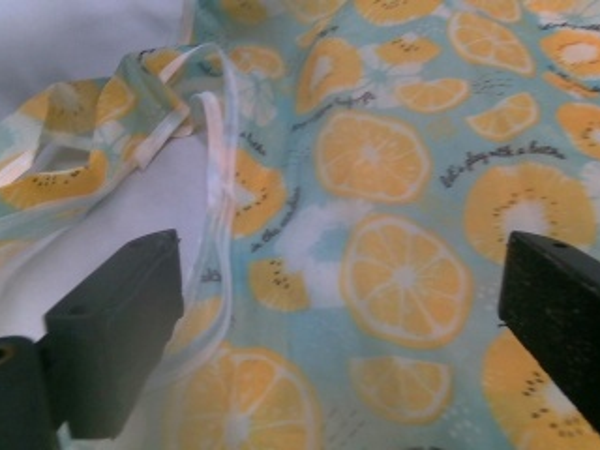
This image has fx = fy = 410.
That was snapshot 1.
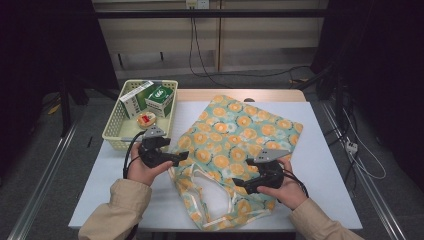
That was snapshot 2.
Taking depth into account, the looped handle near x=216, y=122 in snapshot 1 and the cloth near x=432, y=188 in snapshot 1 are 12 centimetres apart.
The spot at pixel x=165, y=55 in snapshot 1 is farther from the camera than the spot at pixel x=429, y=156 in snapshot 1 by 6 centimetres.
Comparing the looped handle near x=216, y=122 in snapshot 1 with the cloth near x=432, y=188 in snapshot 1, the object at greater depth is the looped handle.
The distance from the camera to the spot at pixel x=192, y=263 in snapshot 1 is 17 centimetres.
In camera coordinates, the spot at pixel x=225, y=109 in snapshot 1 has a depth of 22 centimetres.
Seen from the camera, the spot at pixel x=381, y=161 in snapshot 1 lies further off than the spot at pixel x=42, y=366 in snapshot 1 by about 11 centimetres.
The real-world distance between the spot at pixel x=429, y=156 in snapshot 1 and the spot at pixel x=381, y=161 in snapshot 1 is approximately 2 centimetres.
